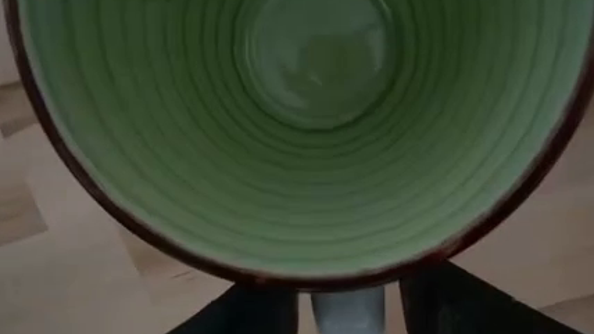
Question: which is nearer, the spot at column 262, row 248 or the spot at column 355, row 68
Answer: The spot at column 262, row 248.

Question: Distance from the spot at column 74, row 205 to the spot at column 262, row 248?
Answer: 14.1 cm.

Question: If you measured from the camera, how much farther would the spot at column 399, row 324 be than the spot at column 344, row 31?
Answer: 5.4 cm.

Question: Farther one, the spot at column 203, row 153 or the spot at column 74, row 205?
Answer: The spot at column 74, row 205.

